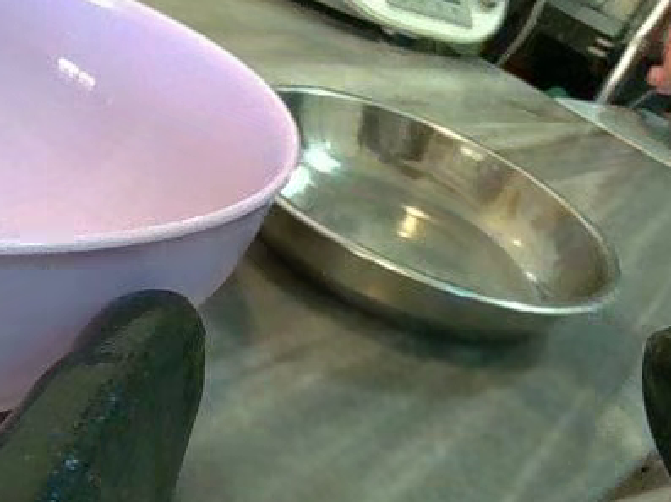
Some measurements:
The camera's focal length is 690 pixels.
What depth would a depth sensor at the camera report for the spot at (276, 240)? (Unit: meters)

About 0.215 metres.

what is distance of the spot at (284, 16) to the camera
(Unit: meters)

About 0.562 metres.

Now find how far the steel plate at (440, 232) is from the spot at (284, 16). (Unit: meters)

About 0.336 metres.

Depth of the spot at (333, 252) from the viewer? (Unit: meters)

About 0.199 metres.

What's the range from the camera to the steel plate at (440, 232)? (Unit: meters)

About 0.291 metres.

